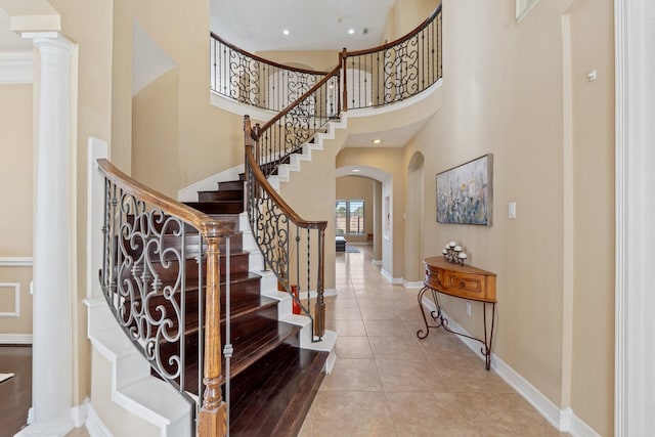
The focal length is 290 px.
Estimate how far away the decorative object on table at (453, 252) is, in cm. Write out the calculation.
Edge pixels: (442, 253), (466, 253)
True span ≈ 25.6 cm
Span in the image = 466 - 442 = 24 px
Depth = focal length × true span / span in the image = 290 × 25.6 / 24 = 309.3 cm
